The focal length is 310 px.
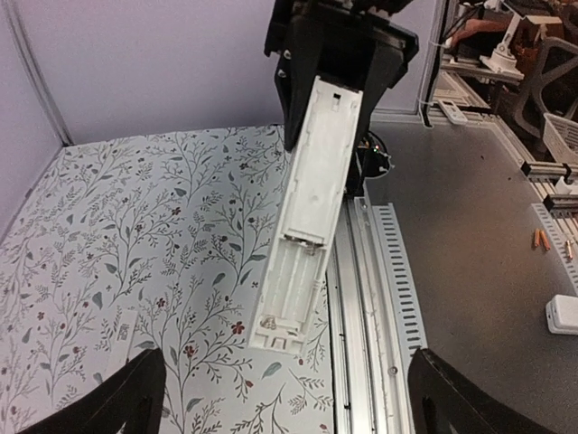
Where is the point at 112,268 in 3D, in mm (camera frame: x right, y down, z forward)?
(-288, 92, 451)

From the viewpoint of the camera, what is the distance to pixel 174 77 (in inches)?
25.83

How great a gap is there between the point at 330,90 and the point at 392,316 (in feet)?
1.080

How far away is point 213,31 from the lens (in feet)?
1.899

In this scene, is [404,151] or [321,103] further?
[404,151]

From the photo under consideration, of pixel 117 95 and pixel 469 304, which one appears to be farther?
pixel 117 95

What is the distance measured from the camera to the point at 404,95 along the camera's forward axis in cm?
69.7

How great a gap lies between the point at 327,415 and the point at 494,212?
1.517 ft

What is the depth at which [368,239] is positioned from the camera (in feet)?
1.557

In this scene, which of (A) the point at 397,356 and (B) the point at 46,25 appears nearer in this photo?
(A) the point at 397,356

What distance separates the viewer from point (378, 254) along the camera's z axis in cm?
45.3

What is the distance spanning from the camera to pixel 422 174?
57.2 cm

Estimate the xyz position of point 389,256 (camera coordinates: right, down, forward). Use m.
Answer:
(0.158, 0.067, 0.451)

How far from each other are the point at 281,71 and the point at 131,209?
458 mm

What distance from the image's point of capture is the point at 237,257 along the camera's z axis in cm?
46.3

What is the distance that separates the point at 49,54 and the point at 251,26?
1.805 feet

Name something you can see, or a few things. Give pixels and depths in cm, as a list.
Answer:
- slotted metal rail [397, 271]: 43.2 cm

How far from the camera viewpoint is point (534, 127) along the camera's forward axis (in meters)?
1.272
